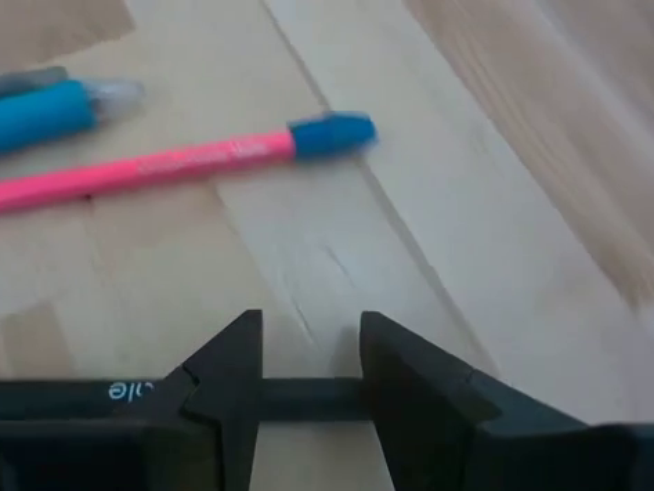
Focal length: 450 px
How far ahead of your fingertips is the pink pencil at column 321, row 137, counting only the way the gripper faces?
It's 2.0 cm.

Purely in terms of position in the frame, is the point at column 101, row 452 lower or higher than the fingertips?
The point at column 101, row 452 is lower in the frame.

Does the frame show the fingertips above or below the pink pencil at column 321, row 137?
In the frame, the fingertips are below the pink pencil at column 321, row 137.

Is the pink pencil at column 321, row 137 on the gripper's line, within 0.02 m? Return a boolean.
false

